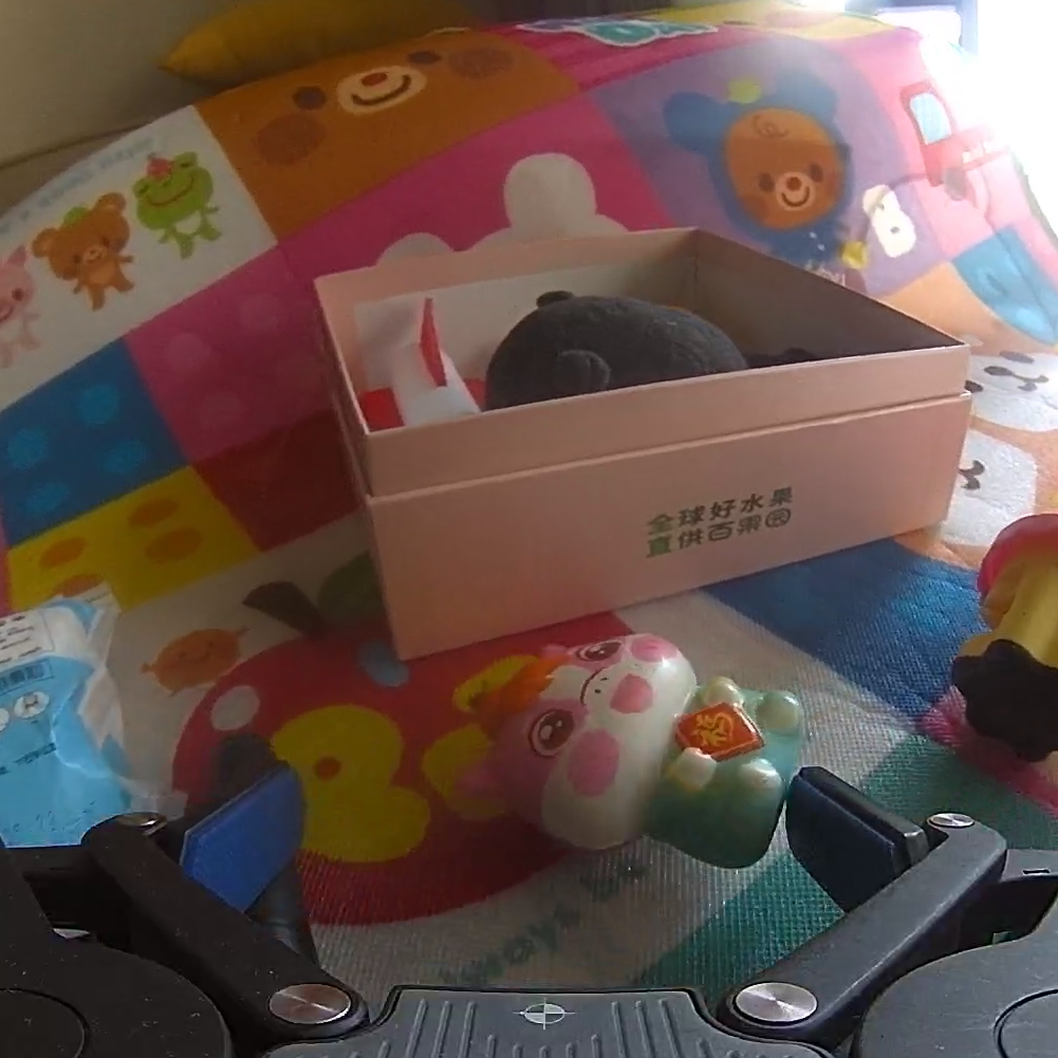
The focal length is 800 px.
breadth of the pig figurine located at [612, 745] = 4cm.
the pig figurine located at [612, 745]-the dark plush toy located at [577, 345] closer to camera = The pig figurine.
lens-to-pink cardboard box located at [506, 521] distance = 20cm.
